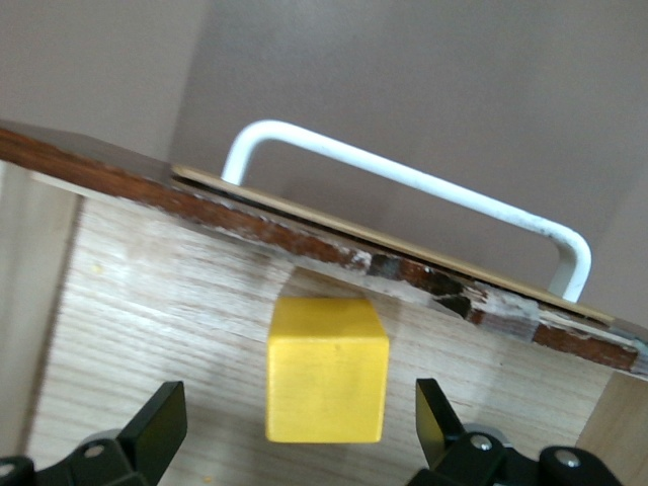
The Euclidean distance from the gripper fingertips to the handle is 0.13 m.
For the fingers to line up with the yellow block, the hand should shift 0.01 m right.
